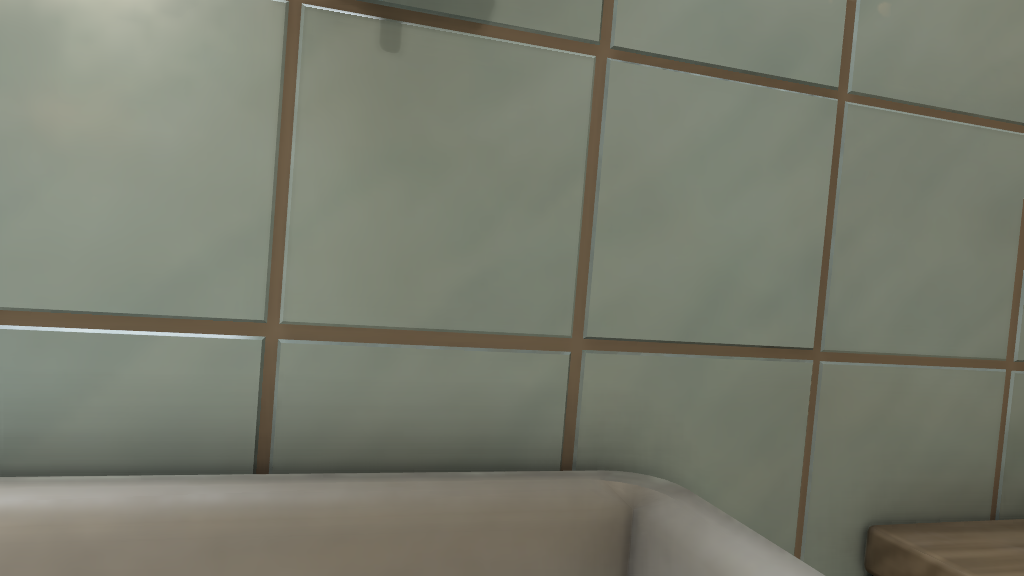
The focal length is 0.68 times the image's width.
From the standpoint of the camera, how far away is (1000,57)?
0.43m

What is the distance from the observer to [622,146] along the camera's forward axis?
0.36 metres

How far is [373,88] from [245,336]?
0.13 meters

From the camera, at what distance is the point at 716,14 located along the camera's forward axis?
1.225 ft

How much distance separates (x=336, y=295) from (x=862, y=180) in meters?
0.30

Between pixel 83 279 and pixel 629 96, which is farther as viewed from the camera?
pixel 629 96

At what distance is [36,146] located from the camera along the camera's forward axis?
0.939ft

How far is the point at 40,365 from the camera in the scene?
29.1 centimetres

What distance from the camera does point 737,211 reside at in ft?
1.26

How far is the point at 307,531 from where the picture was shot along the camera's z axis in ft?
0.93

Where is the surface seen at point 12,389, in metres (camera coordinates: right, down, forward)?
(-0.206, 0.042, 0.289)

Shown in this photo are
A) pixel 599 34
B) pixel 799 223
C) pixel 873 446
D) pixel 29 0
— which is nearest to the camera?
pixel 29 0

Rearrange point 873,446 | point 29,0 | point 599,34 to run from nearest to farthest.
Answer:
point 29,0, point 599,34, point 873,446

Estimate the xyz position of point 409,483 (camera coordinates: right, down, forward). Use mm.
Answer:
(-44, 85, 304)

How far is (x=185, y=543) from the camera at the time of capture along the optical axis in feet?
0.89

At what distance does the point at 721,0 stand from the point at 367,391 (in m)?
0.27

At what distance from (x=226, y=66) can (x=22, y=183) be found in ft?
0.31

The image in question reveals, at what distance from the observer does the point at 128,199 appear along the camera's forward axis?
0.30 metres

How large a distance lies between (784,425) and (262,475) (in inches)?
11.11

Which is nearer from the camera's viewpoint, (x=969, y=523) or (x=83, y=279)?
(x=83, y=279)

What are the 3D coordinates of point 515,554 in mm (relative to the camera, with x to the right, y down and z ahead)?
(2, 118, 310)

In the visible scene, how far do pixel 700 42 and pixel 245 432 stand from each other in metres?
0.30

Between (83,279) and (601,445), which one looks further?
(601,445)
